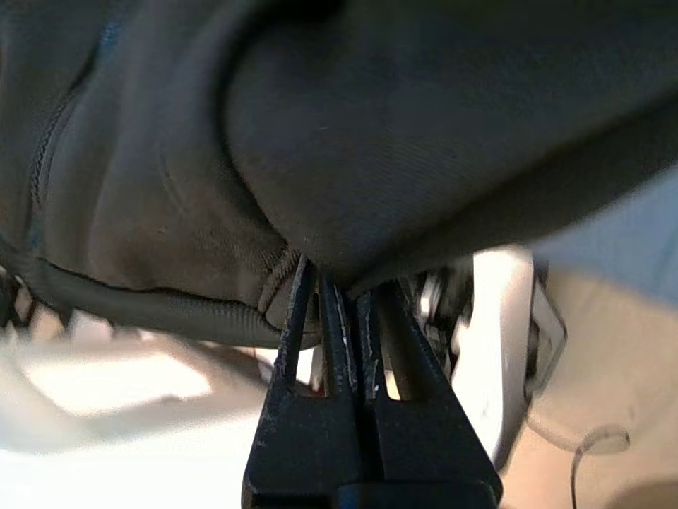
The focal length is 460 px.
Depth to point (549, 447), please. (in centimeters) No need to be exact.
103 centimeters

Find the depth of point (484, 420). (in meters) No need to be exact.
0.81 meters

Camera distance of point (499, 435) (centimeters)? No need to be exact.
81 centimeters

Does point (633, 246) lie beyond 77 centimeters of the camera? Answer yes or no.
No

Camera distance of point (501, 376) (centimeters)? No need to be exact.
77 centimeters

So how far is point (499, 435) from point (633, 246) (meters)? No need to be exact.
0.60 meters

